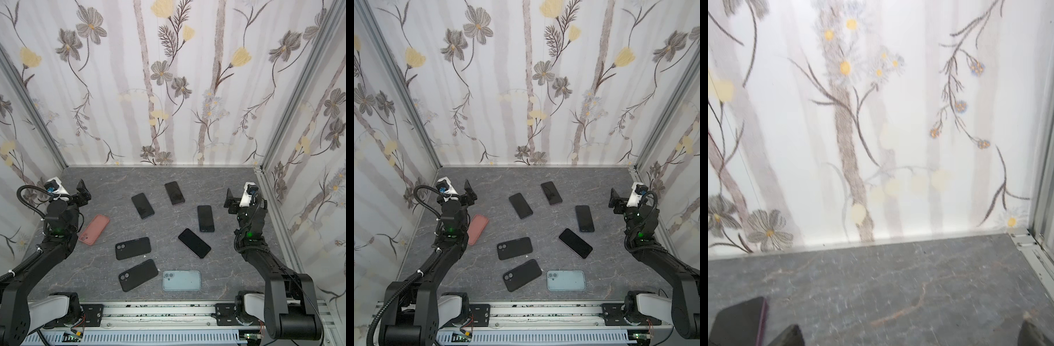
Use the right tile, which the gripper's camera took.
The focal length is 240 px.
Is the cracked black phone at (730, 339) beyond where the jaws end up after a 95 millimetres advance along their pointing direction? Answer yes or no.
yes

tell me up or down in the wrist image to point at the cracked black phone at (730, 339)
down

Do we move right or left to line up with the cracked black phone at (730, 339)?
left

